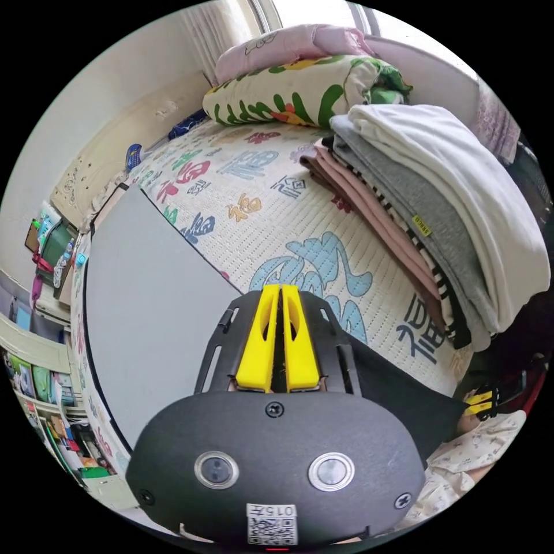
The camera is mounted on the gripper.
Compared with the surface at x=186, y=364, is the surface at x=247, y=225 closer to the camera? -> No
Compared with the surface at x=213, y=278, is the surface at x=401, y=353 closer to the camera? -> Yes
From the surface at x=153, y=400, how far is the surface at x=186, y=364? -> About 6.4 in
How far away from the viewer does the surface at x=153, y=400 sit? -> About 10.2 in
How far does the surface at x=172, y=371 lie from the point of view of this shot? -> About 11.1 in
Report the depth value at the surface at x=207, y=316. -> About 12.3 in
